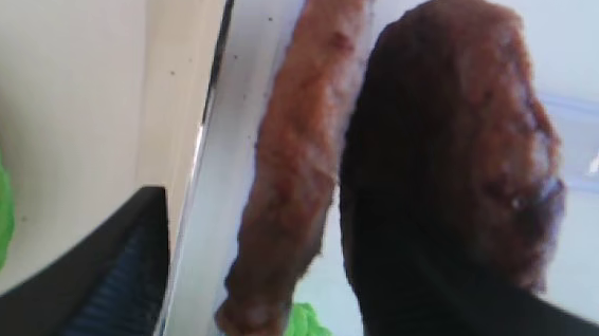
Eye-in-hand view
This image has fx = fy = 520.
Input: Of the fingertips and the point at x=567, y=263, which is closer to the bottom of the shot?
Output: the point at x=567, y=263
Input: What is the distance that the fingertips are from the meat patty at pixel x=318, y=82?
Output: about 43 millimetres
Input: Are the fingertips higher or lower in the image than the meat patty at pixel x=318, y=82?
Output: lower
